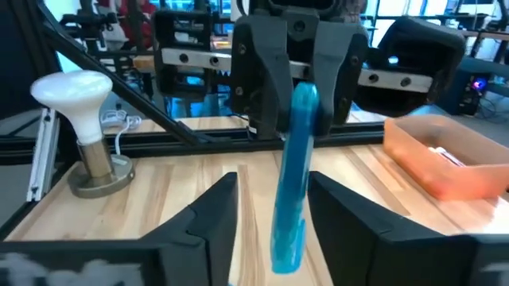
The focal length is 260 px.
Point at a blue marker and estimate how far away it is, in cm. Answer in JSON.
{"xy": [289, 223], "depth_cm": 10.3}
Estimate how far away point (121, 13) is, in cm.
150.1
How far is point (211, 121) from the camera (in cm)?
63.3
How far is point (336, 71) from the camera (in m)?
0.121
